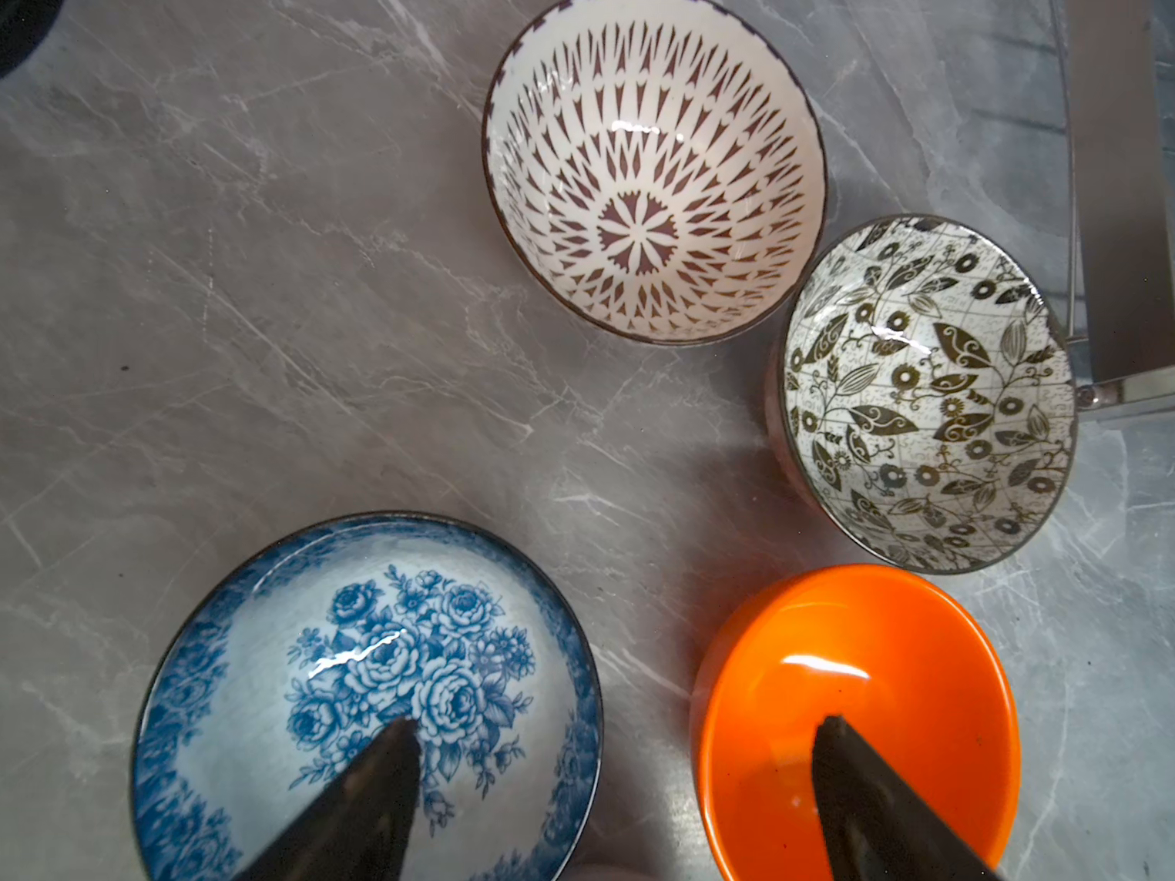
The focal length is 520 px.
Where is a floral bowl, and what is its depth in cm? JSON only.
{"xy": [387, 618], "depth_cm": 18.1}
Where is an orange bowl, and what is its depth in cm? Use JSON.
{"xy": [854, 643], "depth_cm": 19.0}
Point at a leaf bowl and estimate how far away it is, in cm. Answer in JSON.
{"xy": [921, 412], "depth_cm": 22.4}
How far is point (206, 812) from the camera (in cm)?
14.0
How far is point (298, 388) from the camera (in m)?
0.193
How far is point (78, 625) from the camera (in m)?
0.174
